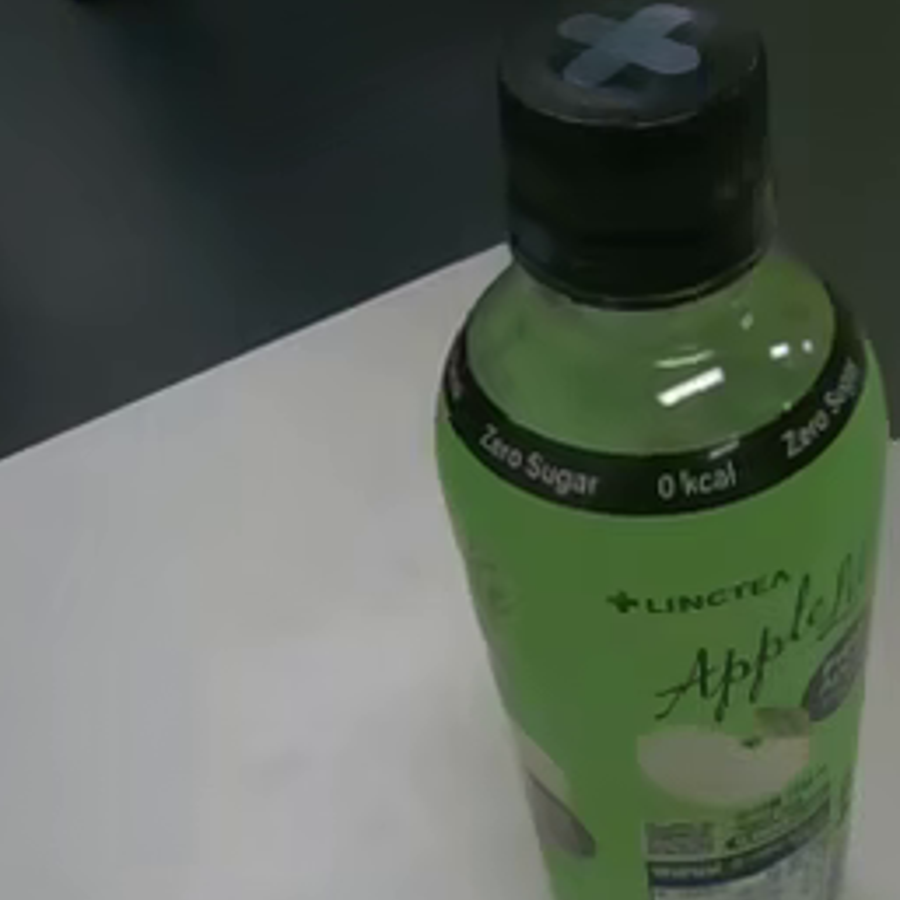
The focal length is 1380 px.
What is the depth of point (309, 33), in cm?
194.9
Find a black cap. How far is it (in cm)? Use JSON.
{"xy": [618, 155], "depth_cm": 14.2}
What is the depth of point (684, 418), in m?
0.16
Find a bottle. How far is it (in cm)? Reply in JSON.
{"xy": [663, 488], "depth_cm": 16.6}
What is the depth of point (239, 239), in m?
1.68
